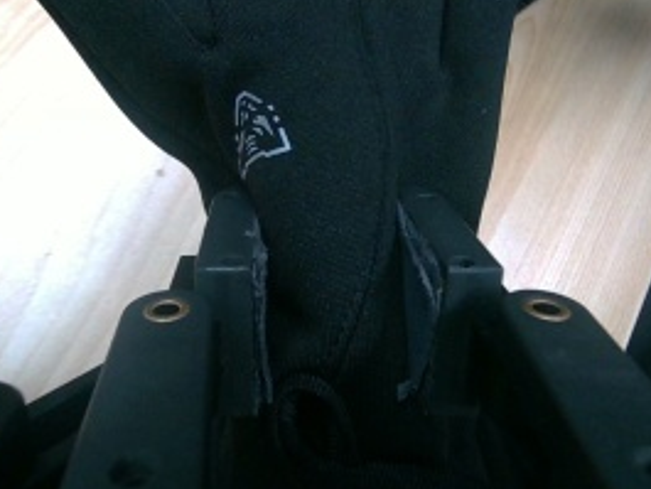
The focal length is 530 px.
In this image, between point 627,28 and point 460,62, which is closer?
point 460,62

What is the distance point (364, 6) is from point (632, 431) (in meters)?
0.077

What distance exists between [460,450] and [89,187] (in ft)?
0.669

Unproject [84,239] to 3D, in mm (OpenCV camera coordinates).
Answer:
(-108, -2, 230)

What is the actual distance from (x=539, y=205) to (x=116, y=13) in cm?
24.3

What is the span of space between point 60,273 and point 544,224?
0.234 meters

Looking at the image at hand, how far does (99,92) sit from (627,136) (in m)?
0.285

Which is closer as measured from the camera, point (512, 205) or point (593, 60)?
point (512, 205)

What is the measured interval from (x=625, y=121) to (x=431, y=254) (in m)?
0.278

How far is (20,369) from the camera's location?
0.208 m

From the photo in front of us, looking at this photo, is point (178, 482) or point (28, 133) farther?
point (28, 133)

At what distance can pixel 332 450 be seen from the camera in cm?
9.3

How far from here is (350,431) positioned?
0.093 meters

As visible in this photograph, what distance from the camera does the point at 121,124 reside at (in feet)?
0.823

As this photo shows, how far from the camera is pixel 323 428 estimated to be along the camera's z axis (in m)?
0.093

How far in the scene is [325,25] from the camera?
9.4cm

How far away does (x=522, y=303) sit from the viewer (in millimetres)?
78

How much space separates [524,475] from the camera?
0.067 m

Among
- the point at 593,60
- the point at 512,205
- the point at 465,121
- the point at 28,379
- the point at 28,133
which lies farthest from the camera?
the point at 593,60

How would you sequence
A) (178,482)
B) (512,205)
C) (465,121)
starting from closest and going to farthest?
(178,482) → (465,121) → (512,205)

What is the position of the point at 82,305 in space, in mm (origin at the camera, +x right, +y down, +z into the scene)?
(-104, 26, 221)

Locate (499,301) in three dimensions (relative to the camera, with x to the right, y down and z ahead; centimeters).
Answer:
(2.5, 0.8, 8.0)

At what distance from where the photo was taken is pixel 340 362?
0.310 feet
